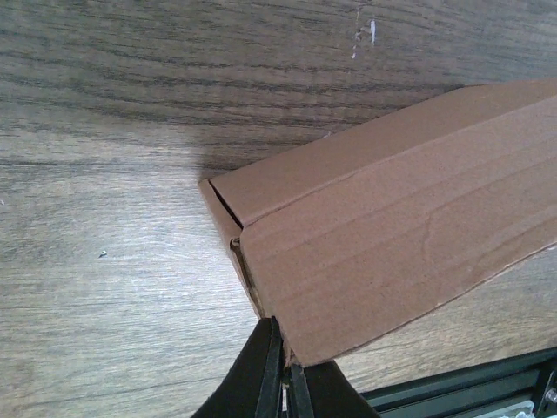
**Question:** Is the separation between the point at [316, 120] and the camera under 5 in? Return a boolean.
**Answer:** False

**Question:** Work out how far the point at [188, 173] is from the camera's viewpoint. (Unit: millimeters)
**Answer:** 180

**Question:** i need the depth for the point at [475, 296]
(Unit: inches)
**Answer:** 11.3

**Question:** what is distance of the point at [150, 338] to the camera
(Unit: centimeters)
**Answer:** 20.0

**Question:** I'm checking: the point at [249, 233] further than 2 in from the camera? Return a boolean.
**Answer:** True

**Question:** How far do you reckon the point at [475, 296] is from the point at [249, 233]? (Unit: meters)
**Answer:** 0.257

